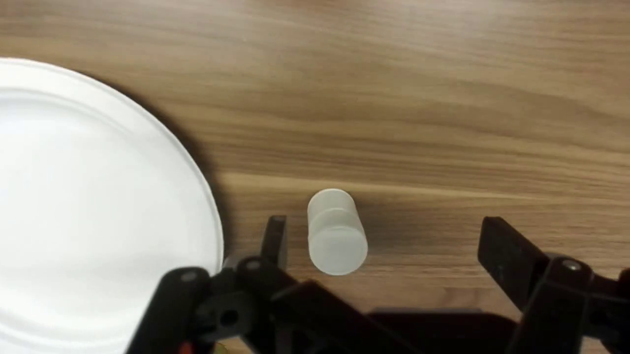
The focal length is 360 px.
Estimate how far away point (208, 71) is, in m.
0.21
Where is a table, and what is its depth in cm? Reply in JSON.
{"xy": [418, 123], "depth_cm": 22.7}
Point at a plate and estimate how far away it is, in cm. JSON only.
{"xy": [98, 197], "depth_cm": 23.8}
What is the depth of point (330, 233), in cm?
19.3
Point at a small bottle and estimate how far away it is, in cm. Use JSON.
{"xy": [336, 236], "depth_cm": 19.3}
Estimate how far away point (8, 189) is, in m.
0.23
